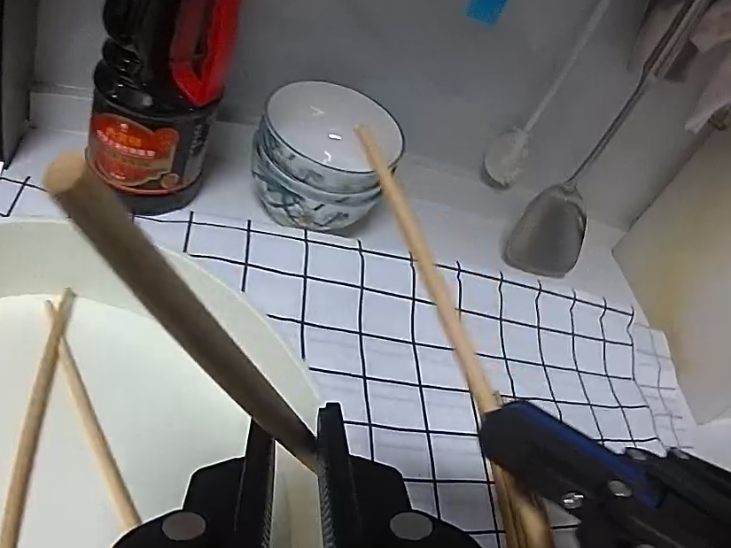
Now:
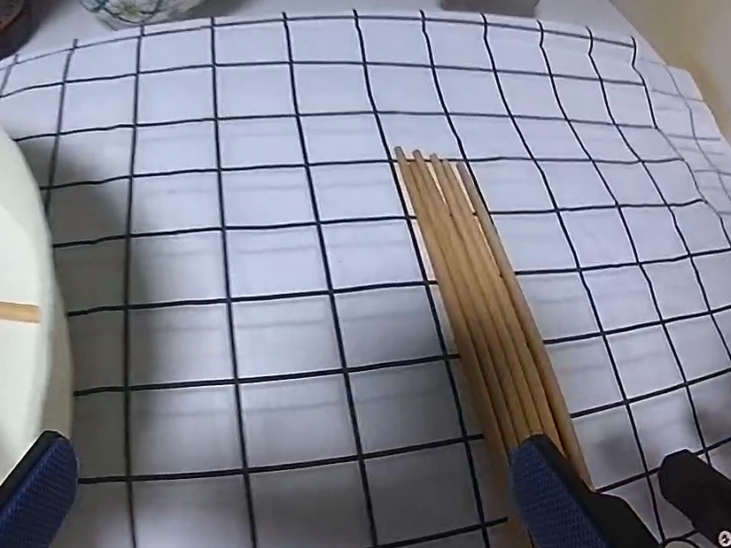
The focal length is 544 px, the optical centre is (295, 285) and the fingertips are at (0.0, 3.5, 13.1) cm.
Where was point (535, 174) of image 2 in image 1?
[554, 413]
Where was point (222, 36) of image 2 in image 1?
[367, 262]
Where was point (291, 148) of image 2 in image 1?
[410, 370]
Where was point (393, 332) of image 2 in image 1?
[468, 512]
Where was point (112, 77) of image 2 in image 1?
[285, 273]
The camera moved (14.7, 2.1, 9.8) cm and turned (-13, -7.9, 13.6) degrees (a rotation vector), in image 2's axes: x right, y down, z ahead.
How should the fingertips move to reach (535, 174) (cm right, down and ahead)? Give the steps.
Same point in image 1: (554, 413)
Lens distortion: too large to triangulate
Depth ≈ 29.9 cm
Right of the camera ≈ 14.4 cm
Down from the camera ≈ -6.6 cm
From the fingertips = (right, down, depth) - fingertips = (14.4, -6.6, 29.9) - (0.0, 3.5, 13.1) = (14.4, -10.1, 16.8) cm
Would the fingertips close on that exact spot? no
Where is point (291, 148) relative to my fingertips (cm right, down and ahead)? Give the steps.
Same point in image 1: (410, 370)
Lens distortion: small
Corrected for the turn = (410, 370) rotated by (13, 7.9, -13.6) degrees = (493, 208)
Disparity in x = 493 - 291 = 202 px
Pixels from centre = 493 - 295 = 198 px
Depth = (focal length × move right - pixels from centre × move ahead) / disparity = (544 × 14.7 - 198 × 9.8) / 202 = (7996.8 - 1940.4) / 202 = 6056.4 / 202 = 30.0 cm
Right of the camera = (x - centre x) × depth / focal length = (291 - 295) × 30.0 / 544 = -0.2 cm
Down from the camera = (y - centre y) × depth / focal length = (148 - 285) × 30.0 / 544 = -7.6 cm
From the fingertips = (right, down, depth) - fingertips = (-0.2, -7.6, 30.0) - (0.0, 3.5, 13.1) = (-0.2, -11.1, 16.9) cm
Would the fingertips close on that exact spot? no
